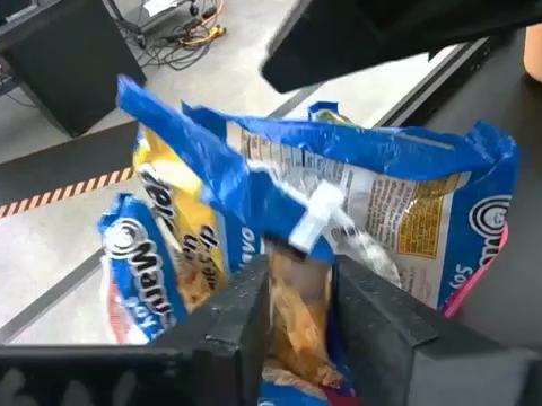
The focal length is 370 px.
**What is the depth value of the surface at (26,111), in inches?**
The surface at (26,111) sits about 100.0 inches away.

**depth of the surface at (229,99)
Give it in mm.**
I'd say 1955 millimetres.

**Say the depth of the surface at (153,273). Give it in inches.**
That's 4.1 inches.

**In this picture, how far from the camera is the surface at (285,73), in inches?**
The camera is 4.4 inches from the surface at (285,73).

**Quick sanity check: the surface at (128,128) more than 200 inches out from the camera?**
no

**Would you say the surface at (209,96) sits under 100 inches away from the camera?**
yes

